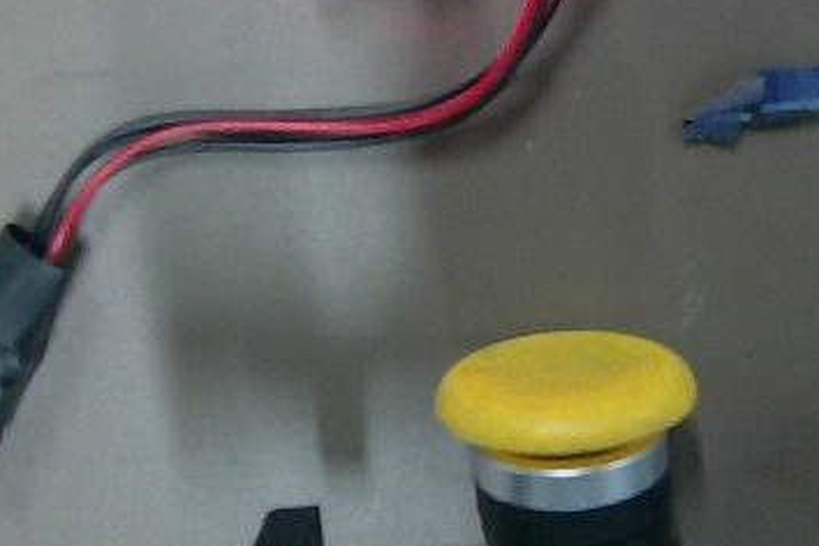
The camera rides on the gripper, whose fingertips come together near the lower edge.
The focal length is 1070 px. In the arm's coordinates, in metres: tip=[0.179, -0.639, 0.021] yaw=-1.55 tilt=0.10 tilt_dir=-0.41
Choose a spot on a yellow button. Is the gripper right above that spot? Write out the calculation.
Yellow button: pixel (547, 392)
Spot straight below the gripper: (587, 543)
Offset right in the image: about -0.005 m
Offset up in the image: about 0.025 m
Image right, in the arm's axes = (cos(yaw), sin(yaw)) = (cos(-1.55), sin(-1.55)) = (0.021, -1.000)
Image up, in the arm's axes = (-sin(yaw), cos(yaw)) = (1.000, 0.021)
Move = offset right * image right + offset up * image up = -0.005 * (0.021, -1.000) + 0.025 * (1.000, 0.021) = (0.025, 0.006) m
Target = tip + move = (0.179, -0.639) + (0.025, 0.006) = (0.204, -0.633) m
Length of the move = sqrt(0.025^2 + 0.006^2) = 0.026 m
Lined up (within 0.02 m)? 0.026 >= 0.02, so no
